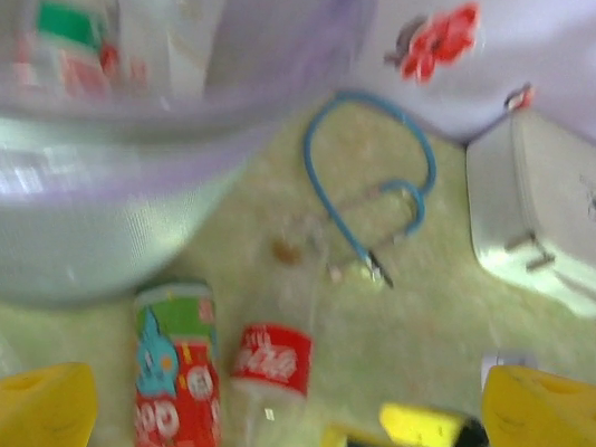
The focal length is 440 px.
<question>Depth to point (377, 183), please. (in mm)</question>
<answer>550mm.</answer>
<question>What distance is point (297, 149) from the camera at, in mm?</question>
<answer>516mm.</answer>
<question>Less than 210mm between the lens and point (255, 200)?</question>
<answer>Nope.</answer>
